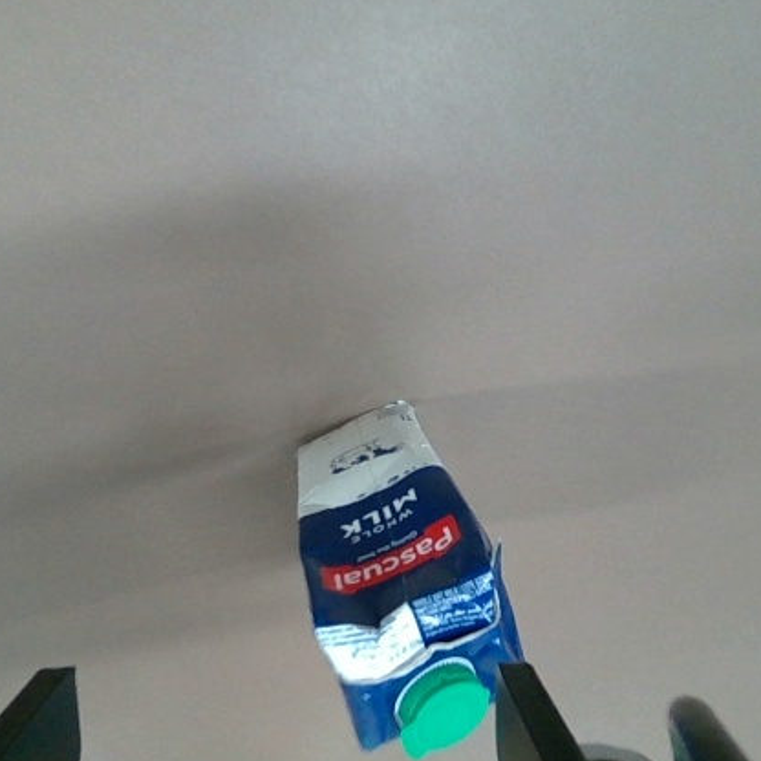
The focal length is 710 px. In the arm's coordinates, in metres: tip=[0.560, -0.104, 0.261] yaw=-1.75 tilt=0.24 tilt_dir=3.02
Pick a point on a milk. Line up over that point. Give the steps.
Milk: pixel (396, 562)
Spot straight below the gripper: (303, 360)
Offset right in the picture ≈ 0.037 m
Offset up in the picture ≈ -0.033 m
Picture right, in the arm's axes = (cos(yaw), sin(yaw)) = (cos(-1.75), sin(-1.75)) = (-0.178, -0.984)
Picture up, in the arm's axes = (-sin(yaw), cos(yaw)) = (0.984, -0.178)
Move = offset right · picture right + offset up · picture up = 0.037 · (-0.178, -0.984) + (-0.033) · (0.984, -0.178) = (-0.039, -0.031) m
Target = tip + move = (0.560, -0.104) + (-0.039, -0.031) = (0.521, -0.135) m
Length of the move = √((-0.039)² + (-0.031)²) = 0.050 m
Lined up before the move (within 0.02 m)? 0.050 ≥ 0.02, so no
